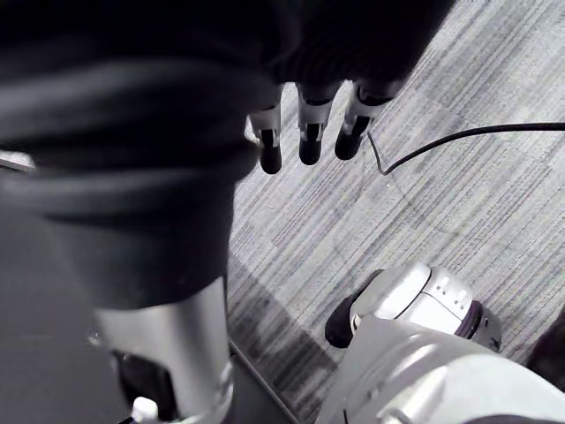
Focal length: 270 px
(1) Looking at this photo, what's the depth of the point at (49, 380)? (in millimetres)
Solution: 200 mm, roughly.
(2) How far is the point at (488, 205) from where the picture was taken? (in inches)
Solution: 20.8 in or so.
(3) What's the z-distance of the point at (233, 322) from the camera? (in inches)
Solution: I'd estimate 26.8 in.
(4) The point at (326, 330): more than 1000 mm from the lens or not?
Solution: No
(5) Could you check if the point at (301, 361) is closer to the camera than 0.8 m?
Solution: Yes
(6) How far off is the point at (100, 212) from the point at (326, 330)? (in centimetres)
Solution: Best guess: 61.0 cm.
